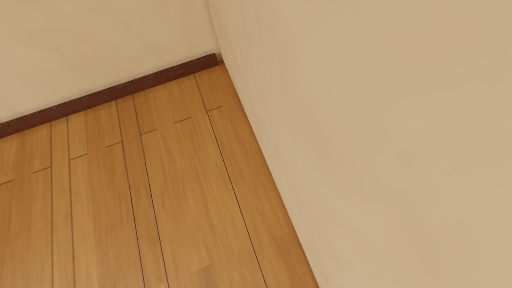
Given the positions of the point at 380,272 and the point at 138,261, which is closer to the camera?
the point at 380,272

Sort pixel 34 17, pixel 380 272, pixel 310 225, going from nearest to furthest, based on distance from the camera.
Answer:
1. pixel 380 272
2. pixel 310 225
3. pixel 34 17

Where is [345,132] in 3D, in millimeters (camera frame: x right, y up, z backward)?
(136, 18, -360)

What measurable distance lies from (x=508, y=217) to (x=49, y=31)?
193.1cm

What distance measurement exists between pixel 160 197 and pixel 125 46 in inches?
40.87

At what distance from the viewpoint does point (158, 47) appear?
1685mm

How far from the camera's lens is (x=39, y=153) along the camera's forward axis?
1.741m

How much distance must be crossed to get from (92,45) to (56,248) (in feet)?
4.227

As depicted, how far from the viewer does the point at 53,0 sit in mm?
1234

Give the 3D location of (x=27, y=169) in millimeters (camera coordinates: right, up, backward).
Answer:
(-1637, -183, -1694)

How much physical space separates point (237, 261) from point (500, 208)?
1.383 metres

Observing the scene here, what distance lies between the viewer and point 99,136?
1766 millimetres

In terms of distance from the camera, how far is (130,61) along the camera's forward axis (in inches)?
66.97

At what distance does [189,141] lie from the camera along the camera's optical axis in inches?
66.98

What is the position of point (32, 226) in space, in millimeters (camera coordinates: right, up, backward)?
(-1442, -532, -1526)

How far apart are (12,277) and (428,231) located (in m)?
2.124

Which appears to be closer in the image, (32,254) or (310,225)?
(310,225)

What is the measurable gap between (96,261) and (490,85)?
1.837 metres

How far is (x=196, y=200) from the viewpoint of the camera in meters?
1.526

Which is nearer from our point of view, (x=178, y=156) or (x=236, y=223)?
(x=236, y=223)

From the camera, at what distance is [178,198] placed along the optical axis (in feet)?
5.049

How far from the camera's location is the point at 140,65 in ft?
5.773

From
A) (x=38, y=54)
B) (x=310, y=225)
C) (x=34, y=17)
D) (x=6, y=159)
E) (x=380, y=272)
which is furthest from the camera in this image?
(x=6, y=159)
